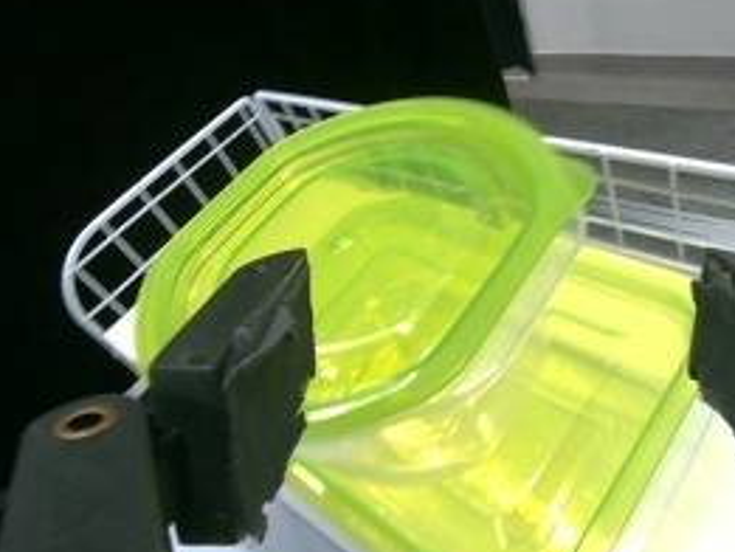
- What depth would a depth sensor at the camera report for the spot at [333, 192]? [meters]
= 0.2
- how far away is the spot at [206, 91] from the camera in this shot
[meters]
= 1.3
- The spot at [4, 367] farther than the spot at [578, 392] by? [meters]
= 1.0
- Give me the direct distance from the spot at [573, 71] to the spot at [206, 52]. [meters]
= 1.1
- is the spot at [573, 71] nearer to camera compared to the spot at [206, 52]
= no
